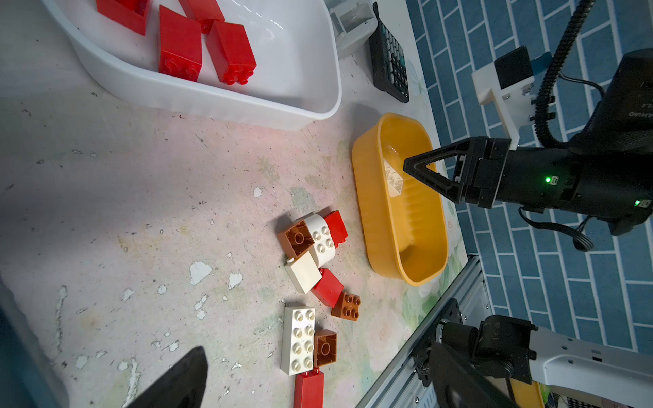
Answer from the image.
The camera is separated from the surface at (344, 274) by 339mm.
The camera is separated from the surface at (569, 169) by 202mm.
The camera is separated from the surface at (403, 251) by 437mm.
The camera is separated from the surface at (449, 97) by 628mm.
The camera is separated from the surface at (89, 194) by 179mm.
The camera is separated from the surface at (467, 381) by 69mm.
